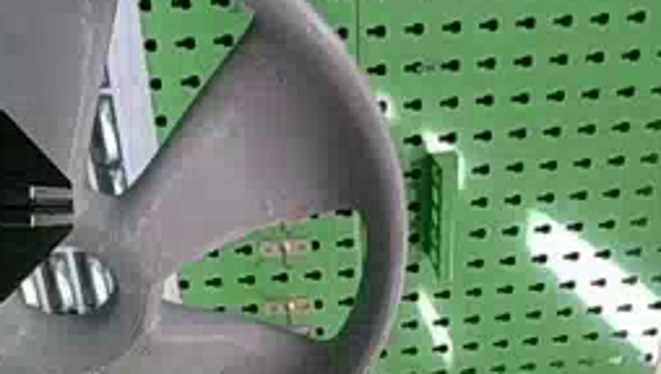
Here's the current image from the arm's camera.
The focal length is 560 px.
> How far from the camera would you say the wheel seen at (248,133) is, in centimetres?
23.1 centimetres
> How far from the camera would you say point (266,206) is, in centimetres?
24.4 centimetres
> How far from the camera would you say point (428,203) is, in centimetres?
80.7 centimetres
